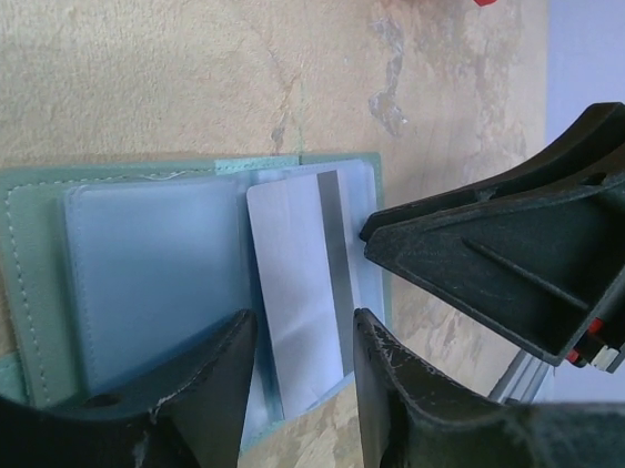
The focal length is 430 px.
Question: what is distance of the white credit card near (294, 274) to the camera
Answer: The depth is 6.2 inches.

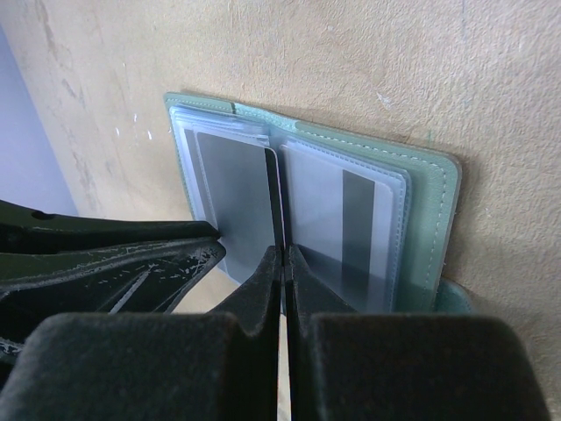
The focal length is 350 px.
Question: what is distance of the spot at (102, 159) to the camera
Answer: The depth is 14.6 inches.

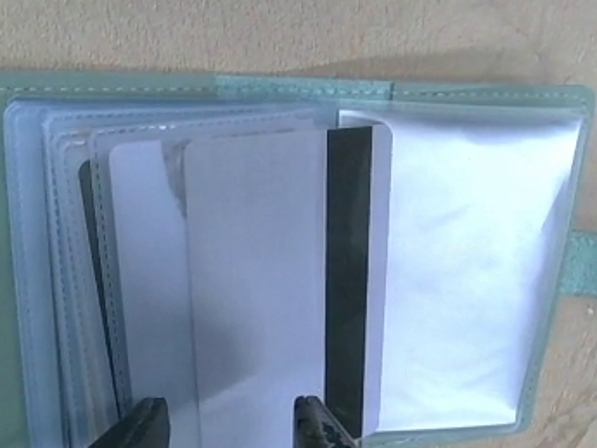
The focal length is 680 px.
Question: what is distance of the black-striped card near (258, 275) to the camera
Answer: The depth is 6.2 inches.

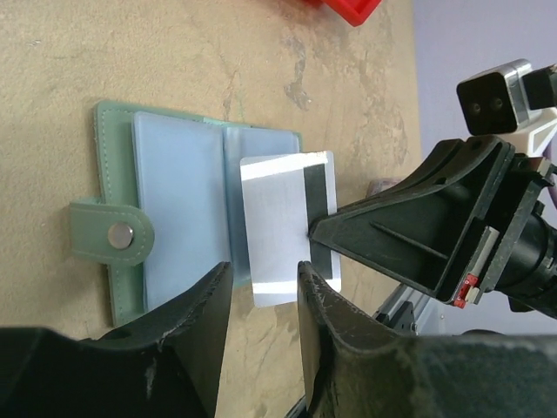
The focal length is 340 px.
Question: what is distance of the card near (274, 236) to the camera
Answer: The depth is 7.7 inches.

